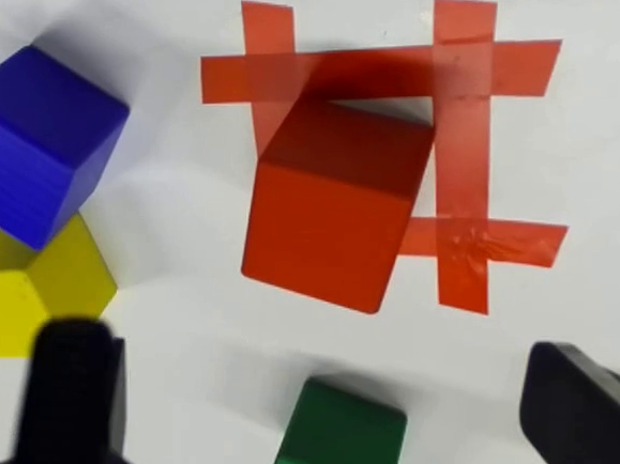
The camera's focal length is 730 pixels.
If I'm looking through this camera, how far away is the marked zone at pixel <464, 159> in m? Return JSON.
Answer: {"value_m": 0.27}
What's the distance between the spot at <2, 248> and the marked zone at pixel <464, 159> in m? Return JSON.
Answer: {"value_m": 0.20}
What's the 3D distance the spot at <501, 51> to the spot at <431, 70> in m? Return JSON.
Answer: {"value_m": 0.02}
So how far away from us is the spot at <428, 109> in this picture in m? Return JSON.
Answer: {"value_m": 0.27}
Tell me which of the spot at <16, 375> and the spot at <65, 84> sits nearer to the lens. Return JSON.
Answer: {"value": "spot at <65, 84>"}
